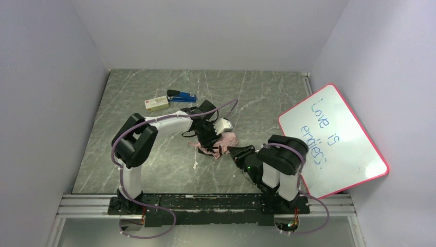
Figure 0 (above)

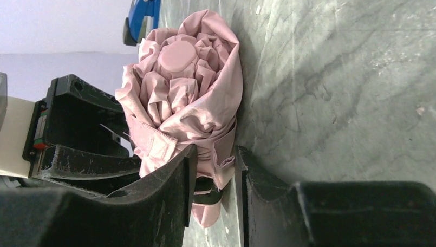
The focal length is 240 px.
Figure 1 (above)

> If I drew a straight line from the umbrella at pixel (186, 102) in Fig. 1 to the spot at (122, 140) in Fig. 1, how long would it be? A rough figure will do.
Approx. 15 cm
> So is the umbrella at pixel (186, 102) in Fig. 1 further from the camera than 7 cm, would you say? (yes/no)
Yes
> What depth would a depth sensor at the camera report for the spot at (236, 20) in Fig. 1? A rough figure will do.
Approx. 14 cm
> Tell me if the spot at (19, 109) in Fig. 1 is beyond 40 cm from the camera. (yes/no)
No
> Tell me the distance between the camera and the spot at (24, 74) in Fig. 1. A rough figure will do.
Approx. 76 cm
